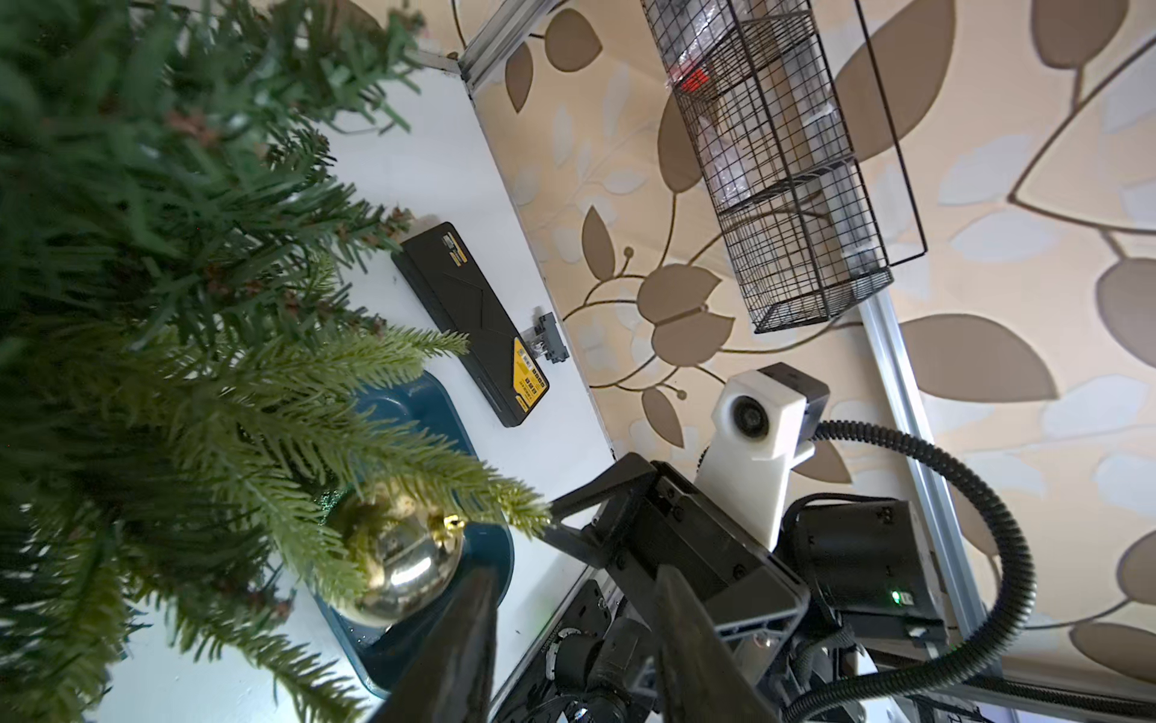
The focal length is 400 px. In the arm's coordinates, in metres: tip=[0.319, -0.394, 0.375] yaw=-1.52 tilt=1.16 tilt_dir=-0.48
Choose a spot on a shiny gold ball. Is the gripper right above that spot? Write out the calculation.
Shiny gold ball: pixel (400, 563)
Where the gripper would land: (388, 580)
Offset right in the image ≈ 0.003 m
Offset up in the image ≈ 0.005 m
Image right, in the arm's axes = (cos(yaw), sin(yaw)) = (cos(-1.52), sin(-1.52)) = (0.051, -0.999)
Image up, in the arm's axes = (-sin(yaw), cos(yaw)) = (0.999, 0.051)
Move = offset right * image right + offset up * image up = 0.003 * (0.051, -0.999) + 0.005 * (0.999, 0.051) = (0.005, -0.003) m
Target = tip + move = (0.319, -0.394) + (0.005, -0.003) = (0.324, -0.397) m
Distance to move = sqrt(0.005^2 + (-0.003)^2) = 0.006 m
Lined up (within 0.02 m)? 0.006 < 0.02, so yes
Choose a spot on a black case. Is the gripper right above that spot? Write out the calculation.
Black case: pixel (475, 319)
Where the gripper would land: (388, 580)
Offset right in the image ≈ 0.166 m
Offset up in the image ≈ 0.265 m
Image right, in the arm's axes = (cos(yaw), sin(yaw)) = (cos(-1.52), sin(-1.52)) = (0.051, -0.999)
Image up, in the arm's axes = (-sin(yaw), cos(yaw)) = (0.999, 0.051)
Move = offset right * image right + offset up * image up = 0.166 * (0.051, -0.999) + 0.265 * (0.999, 0.051) = (0.273, -0.152) m
Target = tip + move = (0.319, -0.394) + (0.273, -0.152) = (0.592, -0.546) m
Distance to move = sqrt(0.273^2 + (-0.152)^2) = 0.312 m
Lined up (within 0.02 m)? 0.312 >= 0.02, so no
